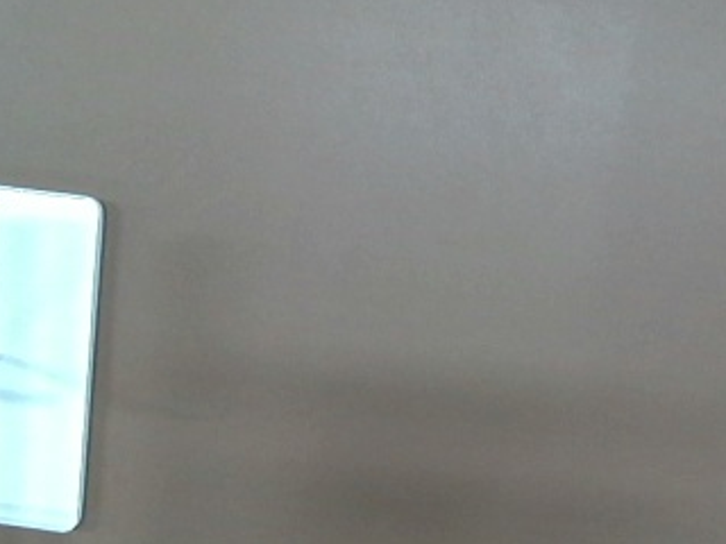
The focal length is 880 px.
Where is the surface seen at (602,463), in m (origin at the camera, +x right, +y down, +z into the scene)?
(0.165, 0.132, 0.588)

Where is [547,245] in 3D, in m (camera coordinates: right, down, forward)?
(0.125, -0.017, 0.581)

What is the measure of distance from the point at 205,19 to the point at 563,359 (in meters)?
0.33

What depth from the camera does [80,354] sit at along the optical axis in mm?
634

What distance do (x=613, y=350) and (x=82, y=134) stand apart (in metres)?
0.39

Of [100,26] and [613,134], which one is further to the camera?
[100,26]

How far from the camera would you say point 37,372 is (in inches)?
25.22

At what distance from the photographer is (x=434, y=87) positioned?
58.5 centimetres

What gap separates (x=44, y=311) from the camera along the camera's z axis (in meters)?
0.64

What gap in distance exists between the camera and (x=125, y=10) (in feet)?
2.01

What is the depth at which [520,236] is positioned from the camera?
584 millimetres

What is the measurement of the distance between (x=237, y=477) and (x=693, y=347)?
1.079 ft

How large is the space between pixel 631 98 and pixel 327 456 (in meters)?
0.32

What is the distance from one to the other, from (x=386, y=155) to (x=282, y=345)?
149 mm

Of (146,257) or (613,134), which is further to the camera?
(146,257)

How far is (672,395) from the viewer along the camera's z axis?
57.6 centimetres

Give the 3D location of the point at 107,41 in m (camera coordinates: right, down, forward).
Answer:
(-0.169, -0.155, 0.618)

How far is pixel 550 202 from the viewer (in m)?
0.58

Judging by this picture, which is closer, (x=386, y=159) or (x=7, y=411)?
(x=386, y=159)

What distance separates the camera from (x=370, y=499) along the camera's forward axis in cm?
61.7

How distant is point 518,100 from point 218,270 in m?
0.23
